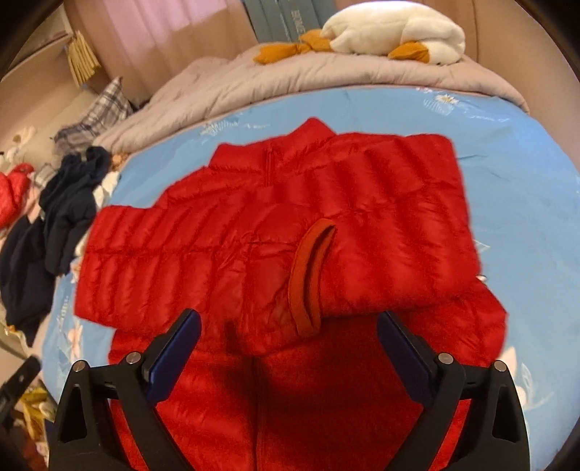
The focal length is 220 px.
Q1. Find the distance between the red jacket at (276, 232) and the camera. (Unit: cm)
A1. Depth: 16.9 cm.

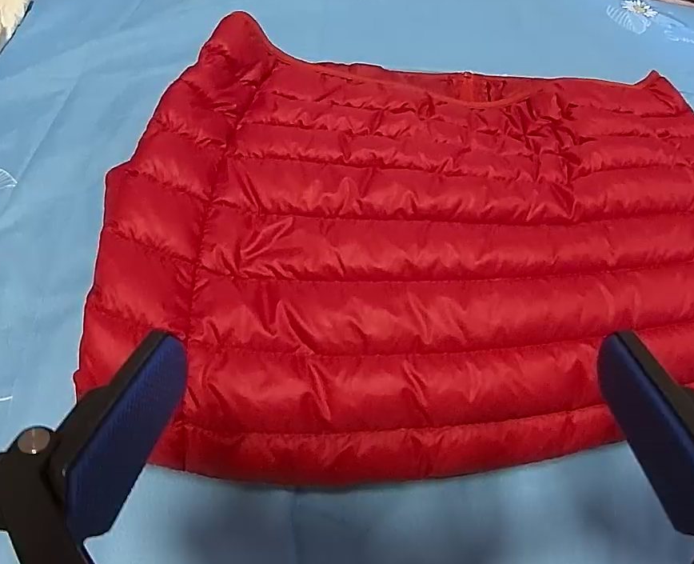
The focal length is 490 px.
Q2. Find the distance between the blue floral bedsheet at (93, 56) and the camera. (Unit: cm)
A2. Depth: 43.3 cm.

